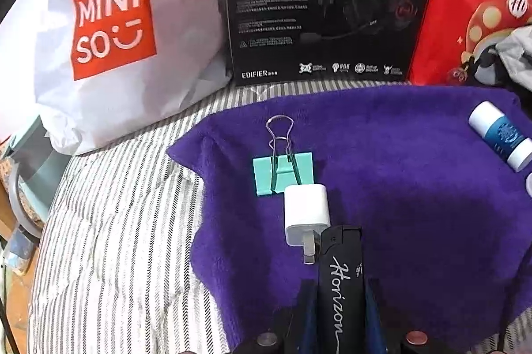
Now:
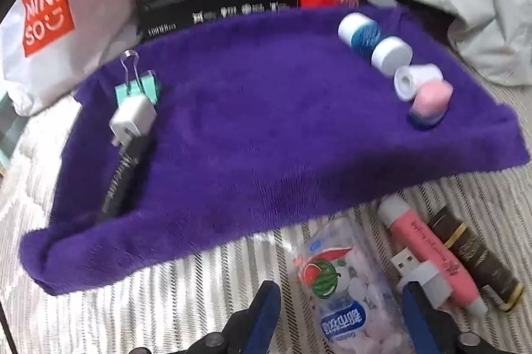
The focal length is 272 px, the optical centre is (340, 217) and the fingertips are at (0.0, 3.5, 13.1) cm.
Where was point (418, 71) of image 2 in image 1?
out of view
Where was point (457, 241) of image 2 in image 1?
out of view
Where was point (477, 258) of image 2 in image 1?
out of view
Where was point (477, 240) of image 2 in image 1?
out of view
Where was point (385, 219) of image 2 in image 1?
out of view
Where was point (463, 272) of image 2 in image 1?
out of view
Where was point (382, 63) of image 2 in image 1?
[520, 164]
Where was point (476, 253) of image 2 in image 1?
out of view
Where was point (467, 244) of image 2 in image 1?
out of view
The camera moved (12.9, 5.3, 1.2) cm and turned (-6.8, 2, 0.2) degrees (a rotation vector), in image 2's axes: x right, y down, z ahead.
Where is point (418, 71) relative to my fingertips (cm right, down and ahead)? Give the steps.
In image 1: out of view, so can't triangulate
Depth ≈ 18.8 cm
Right of the camera ≈ 6.3 cm
Down from the camera ≈ -11.7 cm
From the fingertips = (right, down, depth) - fingertips = (6.3, -11.7, 18.8) - (0.0, 3.5, 13.1) = (6.3, -15.2, 5.7) cm
Is that point where the fingertips would close? no
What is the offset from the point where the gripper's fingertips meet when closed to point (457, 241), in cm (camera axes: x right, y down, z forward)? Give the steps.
In image 1: out of view, so can't triangulate
Depth ≈ 14.9 cm
Right of the camera ≈ 6.9 cm
Down from the camera ≈ 1.4 cm
From the fingertips = (right, down, depth) - fingertips = (6.9, 1.4, 14.9) - (0.0, 3.5, 13.1) = (6.9, -2.1, 1.8) cm
Is that point where the fingertips would close? no
